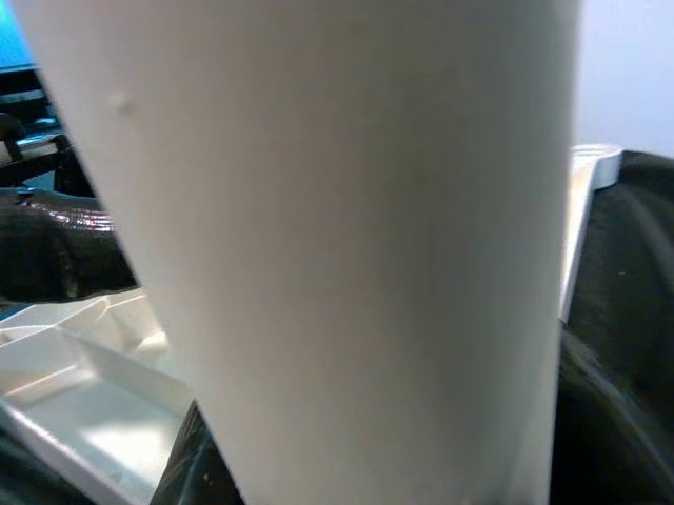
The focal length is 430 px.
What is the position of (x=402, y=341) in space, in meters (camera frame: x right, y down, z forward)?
(0.008, 0.011, 0.050)

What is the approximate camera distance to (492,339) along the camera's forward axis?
0.173 ft

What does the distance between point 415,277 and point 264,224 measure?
1.7 centimetres

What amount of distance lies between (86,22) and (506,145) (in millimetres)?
44

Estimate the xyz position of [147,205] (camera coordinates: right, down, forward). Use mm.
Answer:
(-21, -5, 48)

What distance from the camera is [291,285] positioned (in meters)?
0.047

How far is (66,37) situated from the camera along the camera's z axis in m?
0.043

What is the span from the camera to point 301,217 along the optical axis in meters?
0.044

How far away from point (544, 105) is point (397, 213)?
0.023 meters

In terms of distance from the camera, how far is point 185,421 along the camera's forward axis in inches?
2.75

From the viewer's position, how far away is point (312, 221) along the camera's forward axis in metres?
0.044

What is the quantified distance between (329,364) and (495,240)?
0.079 feet

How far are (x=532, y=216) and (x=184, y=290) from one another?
4.3 cm

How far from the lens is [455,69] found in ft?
0.136

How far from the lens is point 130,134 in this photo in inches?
1.76

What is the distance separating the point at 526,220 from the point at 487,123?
0.043ft

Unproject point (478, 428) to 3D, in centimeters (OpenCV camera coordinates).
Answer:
(1.9, 2.4, 5.7)

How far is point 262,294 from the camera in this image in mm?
48
